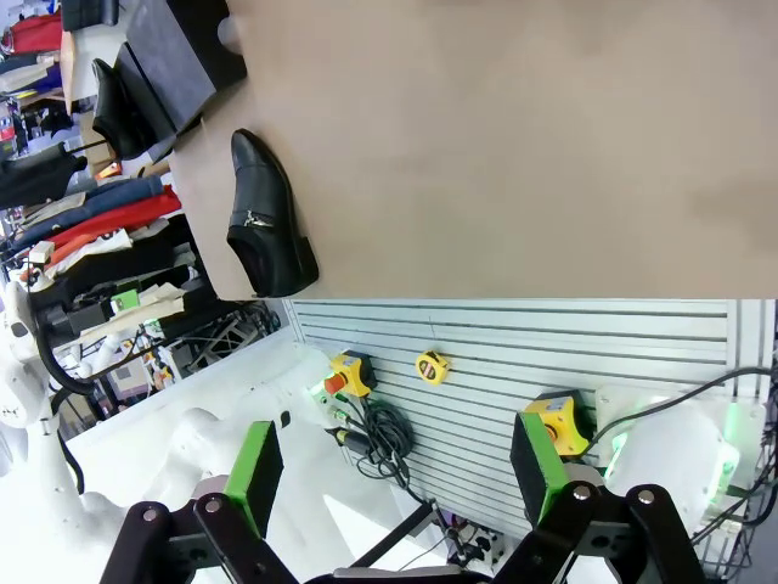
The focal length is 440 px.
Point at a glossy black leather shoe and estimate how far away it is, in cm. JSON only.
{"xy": [276, 258], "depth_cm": 63.2}
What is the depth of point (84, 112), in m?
4.70
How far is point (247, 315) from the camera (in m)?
3.54
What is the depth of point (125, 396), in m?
3.44
